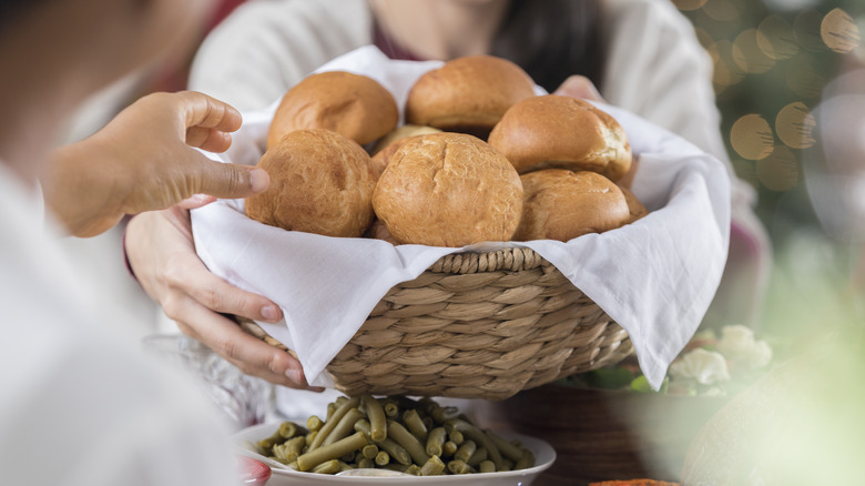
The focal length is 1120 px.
Range to the wicker basket at (475, 332)? Don't use digits.
Sixty-six centimetres.
I need the length of the pile of green beans at (392, 439). Don't use digits.
Seventeen centimetres.
Let's figure out how wide the green bean at (331, 451) is. Don't use digits.
One centimetre.
Along its longest axis, how long is the stack of bread rolls at (443, 159)? Don't use digits.
Twenty-four centimetres.
